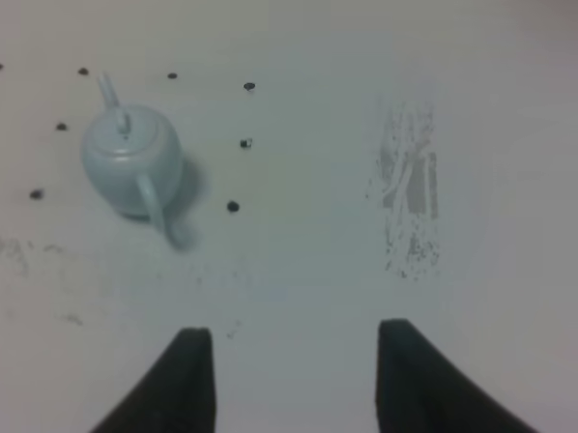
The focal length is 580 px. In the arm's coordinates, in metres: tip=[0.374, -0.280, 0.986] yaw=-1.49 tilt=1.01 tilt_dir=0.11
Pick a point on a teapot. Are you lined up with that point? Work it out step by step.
Teapot: at (131, 162)
Going straight down, the gripper lands: below the image
Error right in the image ≈ -0.106 m
Error up in the image ≈ 0.210 m
Image right, in the arm's axes = (cos(yaw), sin(yaw)) = (cos(-1.49), sin(-1.49)) = (0.081, -0.997)
Image up, in the arm's axes = (-sin(yaw), cos(yaw)) = (0.997, 0.081)
Move = error right · image right + error up · image up = -0.106 · (0.081, -0.997) + 0.210 · (0.997, 0.081) = (0.201, 0.123) m
Target = tip + move = (0.374, -0.280) + (0.201, 0.123) = (0.575, -0.157) m
Distance to move = √(0.201² + 0.123²) = 0.236 m
Lined up (within 0.02 m)? 0.236 ≥ 0.02, so no
